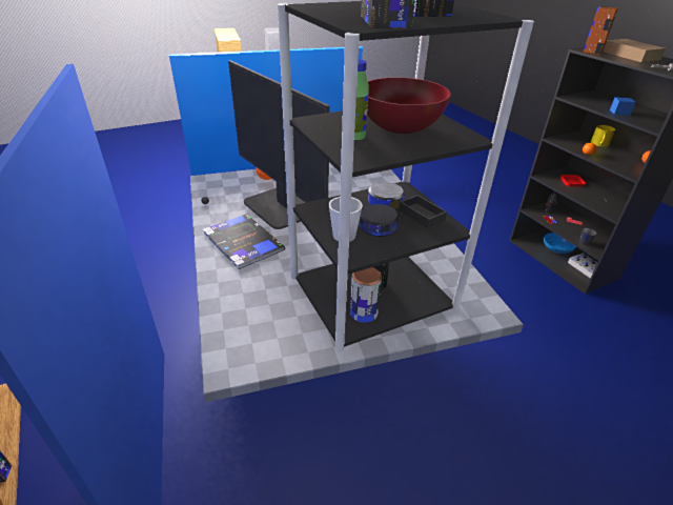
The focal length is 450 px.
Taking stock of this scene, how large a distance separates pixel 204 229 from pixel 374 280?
23.91 inches

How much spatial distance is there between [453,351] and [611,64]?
1.753m

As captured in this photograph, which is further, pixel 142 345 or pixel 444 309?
pixel 142 345

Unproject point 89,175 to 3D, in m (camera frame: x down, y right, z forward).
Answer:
(-0.230, -0.734, 1.327)

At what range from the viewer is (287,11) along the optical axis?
791 millimetres

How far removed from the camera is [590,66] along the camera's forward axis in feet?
7.805

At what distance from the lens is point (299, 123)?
90.8cm

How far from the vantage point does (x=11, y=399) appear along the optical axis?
1896 mm

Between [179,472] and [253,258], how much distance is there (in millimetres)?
997

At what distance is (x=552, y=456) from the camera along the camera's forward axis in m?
1.762

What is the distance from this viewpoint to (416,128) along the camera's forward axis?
84.7 centimetres

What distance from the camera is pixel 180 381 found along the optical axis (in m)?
2.004

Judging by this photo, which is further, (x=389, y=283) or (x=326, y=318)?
(x=389, y=283)

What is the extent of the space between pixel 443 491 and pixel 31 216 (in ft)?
5.165

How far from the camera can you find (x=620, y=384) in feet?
6.710

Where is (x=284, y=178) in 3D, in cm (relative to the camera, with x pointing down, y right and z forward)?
(-22.6, -15.9, 136.1)

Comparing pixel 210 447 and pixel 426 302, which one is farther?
pixel 210 447
